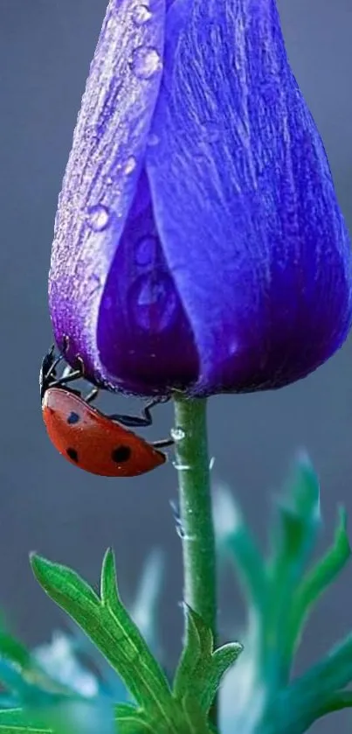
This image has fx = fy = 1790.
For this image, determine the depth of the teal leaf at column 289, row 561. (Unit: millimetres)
94 mm.
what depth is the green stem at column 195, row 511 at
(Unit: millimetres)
81 mm.
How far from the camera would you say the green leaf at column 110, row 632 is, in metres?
0.084 m.
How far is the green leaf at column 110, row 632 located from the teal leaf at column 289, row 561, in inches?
0.5 in.
